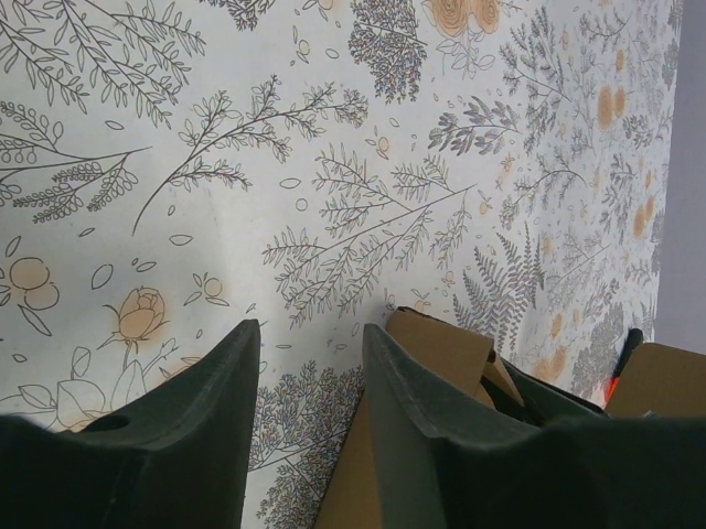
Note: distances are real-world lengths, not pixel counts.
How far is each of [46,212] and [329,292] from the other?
0.126m

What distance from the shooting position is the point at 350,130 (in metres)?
0.227

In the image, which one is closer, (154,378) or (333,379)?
(154,378)

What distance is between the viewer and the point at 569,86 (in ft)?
1.309

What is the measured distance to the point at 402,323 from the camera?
0.256 m

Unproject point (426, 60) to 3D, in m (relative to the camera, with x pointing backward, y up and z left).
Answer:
(-0.263, 0.112, -0.040)

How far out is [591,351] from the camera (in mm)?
511

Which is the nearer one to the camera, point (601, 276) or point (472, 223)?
point (472, 223)

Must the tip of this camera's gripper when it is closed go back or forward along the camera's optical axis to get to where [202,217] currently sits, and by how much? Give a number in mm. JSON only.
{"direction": "forward", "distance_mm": 28}

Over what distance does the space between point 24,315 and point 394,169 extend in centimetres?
18.1

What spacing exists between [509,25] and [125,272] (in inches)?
11.51

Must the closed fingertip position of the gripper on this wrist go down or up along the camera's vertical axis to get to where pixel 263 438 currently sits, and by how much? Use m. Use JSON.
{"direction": "down", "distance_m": 0.058}

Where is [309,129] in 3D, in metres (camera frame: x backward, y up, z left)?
(-0.209, 0.060, 0.020)

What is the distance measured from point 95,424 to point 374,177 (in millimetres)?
193

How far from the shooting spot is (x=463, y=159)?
30.0 centimetres

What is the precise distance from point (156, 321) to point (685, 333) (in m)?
0.797

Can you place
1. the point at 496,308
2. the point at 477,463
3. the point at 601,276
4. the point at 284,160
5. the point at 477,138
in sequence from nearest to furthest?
the point at 477,463, the point at 284,160, the point at 477,138, the point at 496,308, the point at 601,276

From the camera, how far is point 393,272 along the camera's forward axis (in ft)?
0.860

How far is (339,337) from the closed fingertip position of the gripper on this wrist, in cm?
9.0

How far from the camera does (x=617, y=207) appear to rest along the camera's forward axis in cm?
51.6

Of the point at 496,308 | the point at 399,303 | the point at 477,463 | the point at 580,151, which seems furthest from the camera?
the point at 580,151

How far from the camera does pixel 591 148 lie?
447 millimetres

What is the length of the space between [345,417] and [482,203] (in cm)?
16.7

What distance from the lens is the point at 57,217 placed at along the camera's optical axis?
141mm

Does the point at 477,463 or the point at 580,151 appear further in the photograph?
the point at 580,151

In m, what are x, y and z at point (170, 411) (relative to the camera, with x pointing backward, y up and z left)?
(-0.076, -0.024, 0.030)

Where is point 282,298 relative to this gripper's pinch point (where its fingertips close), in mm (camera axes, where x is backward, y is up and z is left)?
(-60, 5, 19)
